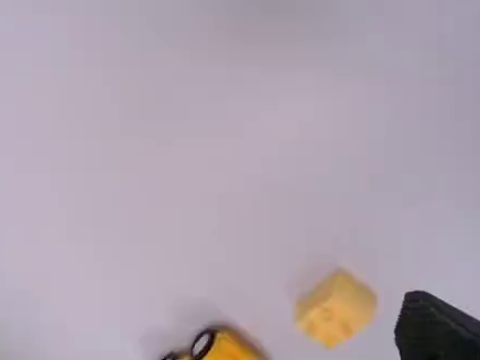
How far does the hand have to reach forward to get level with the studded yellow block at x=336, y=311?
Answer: 14.4 centimeters
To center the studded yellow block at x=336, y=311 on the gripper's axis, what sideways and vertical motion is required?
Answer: 9.5 centimeters right, then 14.1 centimeters down
